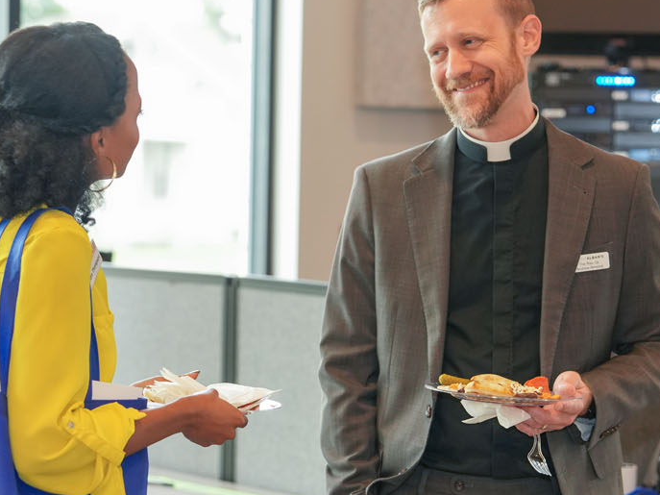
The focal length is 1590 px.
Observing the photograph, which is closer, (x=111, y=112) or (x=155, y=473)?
(x=111, y=112)

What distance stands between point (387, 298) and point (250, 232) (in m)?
3.70

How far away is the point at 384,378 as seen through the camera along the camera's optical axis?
7.63 feet

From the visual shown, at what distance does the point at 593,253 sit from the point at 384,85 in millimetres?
3665

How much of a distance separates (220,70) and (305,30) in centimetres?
38

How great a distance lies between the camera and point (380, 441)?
232cm

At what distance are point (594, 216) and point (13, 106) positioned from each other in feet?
2.71

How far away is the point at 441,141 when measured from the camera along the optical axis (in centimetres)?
238

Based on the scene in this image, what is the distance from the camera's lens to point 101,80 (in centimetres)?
203

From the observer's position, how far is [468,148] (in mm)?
2338

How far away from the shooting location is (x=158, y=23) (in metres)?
5.89

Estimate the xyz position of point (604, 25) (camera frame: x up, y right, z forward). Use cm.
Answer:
(78, 97, 563)

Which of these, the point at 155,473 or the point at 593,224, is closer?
the point at 593,224

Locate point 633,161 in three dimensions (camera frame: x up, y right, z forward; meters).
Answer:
(0.12, 0.44, 2.32)

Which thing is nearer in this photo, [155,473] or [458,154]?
[458,154]

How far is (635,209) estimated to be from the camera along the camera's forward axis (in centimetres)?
230

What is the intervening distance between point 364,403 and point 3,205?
655 millimetres

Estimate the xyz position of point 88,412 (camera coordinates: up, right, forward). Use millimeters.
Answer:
(-202, -295, 1943)

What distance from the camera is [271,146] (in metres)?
5.96

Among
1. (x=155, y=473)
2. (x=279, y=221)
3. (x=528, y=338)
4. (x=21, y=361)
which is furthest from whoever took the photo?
(x=279, y=221)

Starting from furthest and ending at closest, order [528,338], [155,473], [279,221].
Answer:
[279,221], [155,473], [528,338]

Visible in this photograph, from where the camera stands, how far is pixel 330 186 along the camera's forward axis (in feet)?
19.3

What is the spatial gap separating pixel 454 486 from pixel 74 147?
70cm
